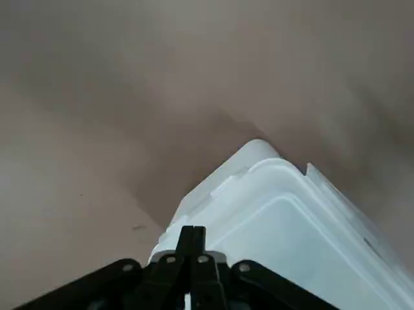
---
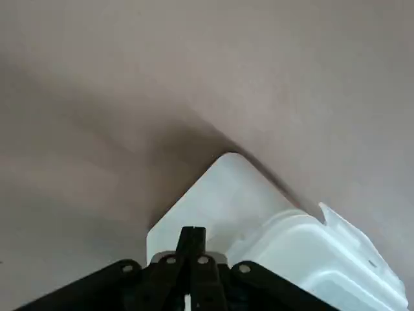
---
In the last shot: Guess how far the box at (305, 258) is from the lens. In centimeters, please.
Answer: 13.2cm
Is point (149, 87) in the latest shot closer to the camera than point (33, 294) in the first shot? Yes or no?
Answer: yes
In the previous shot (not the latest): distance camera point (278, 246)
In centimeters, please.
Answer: 16.5cm
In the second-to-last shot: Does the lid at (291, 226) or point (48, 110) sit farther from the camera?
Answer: point (48, 110)
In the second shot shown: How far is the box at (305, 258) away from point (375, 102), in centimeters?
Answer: 21.4cm
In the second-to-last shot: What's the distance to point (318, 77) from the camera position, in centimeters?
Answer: 26.0cm
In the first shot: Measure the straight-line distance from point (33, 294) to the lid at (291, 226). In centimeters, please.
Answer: 42.3cm
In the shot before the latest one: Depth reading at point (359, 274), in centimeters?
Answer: 16.7cm
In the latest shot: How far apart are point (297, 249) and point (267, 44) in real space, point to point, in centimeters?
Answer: 15.8cm
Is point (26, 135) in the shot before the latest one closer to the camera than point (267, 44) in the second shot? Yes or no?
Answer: no
